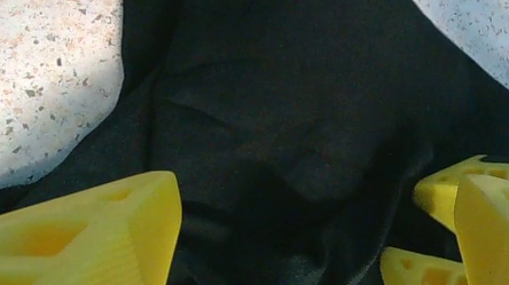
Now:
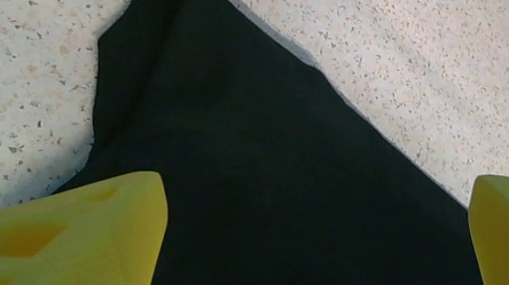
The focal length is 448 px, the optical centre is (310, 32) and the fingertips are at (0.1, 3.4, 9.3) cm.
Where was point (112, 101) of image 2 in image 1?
[142, 30]
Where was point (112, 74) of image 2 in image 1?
[137, 1]
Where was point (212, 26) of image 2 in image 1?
out of view
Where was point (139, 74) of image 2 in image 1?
out of view
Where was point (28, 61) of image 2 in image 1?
out of view
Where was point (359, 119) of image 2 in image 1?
[452, 48]
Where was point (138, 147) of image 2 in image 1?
[176, 84]
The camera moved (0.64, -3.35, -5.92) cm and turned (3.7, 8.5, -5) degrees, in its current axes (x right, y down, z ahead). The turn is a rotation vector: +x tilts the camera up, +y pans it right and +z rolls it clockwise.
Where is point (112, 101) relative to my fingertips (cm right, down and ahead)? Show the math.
Same point in image 1: (142, 30)
Lens distortion: small
Without the rotation = (142, 30) rotated by (-3.7, -8.5, 5) degrees = (61, 41)
Disparity in y = 41 - 101 = -60 px
Pixels from centre = 41 - 32 = 9 px
Depth = (focal length * move down - pixels from centre * move ahead) / disparity = (448 * (-3.35) - 9 * (-5.92)) / (-60) = (-1500.8 - (-53.28)) / (-60) = -1447.52 / (-60) = 24.1 cm
Right of the camera = (x - centre x) * depth / focal length = (112 - 310) * 24.1 / 448 = -10.7 cm
Down from the camera = (y - centre y) * depth / focal length = (101 - 32) * 24.1 / 448 = 3.7 cm
From the fingertips = (right, down, depth) - fingertips = (-10.7, 3.7, 24.1) - (0.1, 3.4, 9.3) = (-10.8, 0.3, 14.8) cm
Is that point where the fingertips would close? no
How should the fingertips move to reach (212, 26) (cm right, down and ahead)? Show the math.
Same point in image 1: out of view, so can't triangulate
Depth by eye ~ 27.3 cm
Right of the camera = (x - centre x) * depth / focal length = (212 - 310) * 27.3 / 448 = -6.0 cm
Down from the camera = (y - centre y) * depth / focal length = (26 - 32) * 27.3 / 448 = -0.4 cm
From the fingertips = (right, down, depth) - fingertips = (-6.0, -0.4, 27.3) - (0.1, 3.4, 9.3) = (-6.1, -3.8, 18.0) cm
Is that point where the fingertips would close? no
